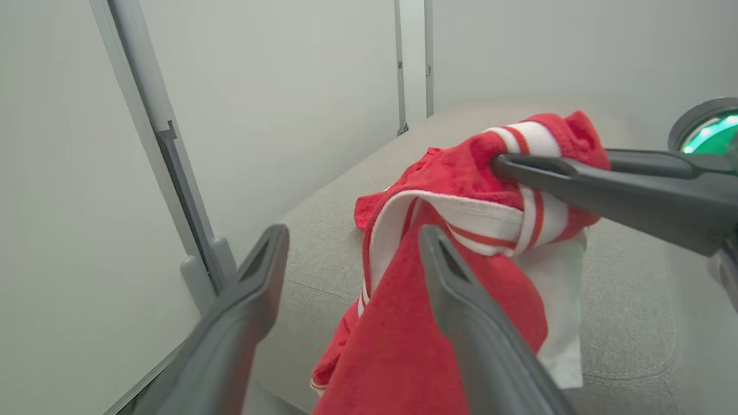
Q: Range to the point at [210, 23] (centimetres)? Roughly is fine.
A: 66
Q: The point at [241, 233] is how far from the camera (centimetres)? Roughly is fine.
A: 81
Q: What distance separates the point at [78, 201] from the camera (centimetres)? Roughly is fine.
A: 50
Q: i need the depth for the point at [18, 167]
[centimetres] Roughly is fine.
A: 43
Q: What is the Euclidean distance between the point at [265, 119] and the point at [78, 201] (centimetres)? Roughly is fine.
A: 43
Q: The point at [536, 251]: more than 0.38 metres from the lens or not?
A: No.
